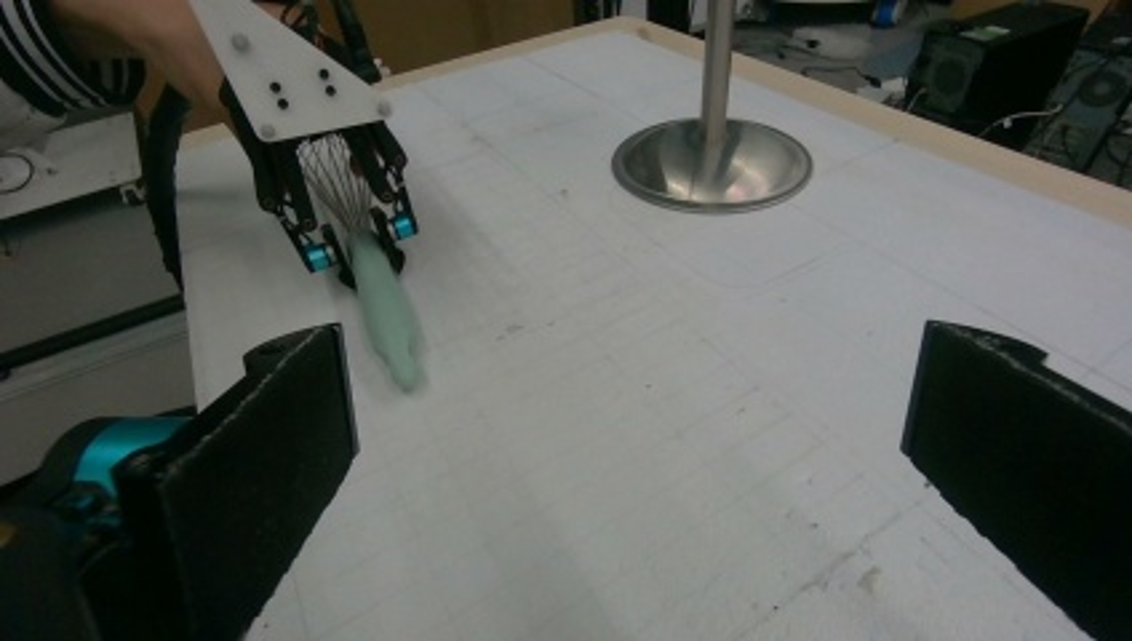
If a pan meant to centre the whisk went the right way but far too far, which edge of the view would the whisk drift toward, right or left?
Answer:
right
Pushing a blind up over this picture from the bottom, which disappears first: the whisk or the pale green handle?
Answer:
the pale green handle
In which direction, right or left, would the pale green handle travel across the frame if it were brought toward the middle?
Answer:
right
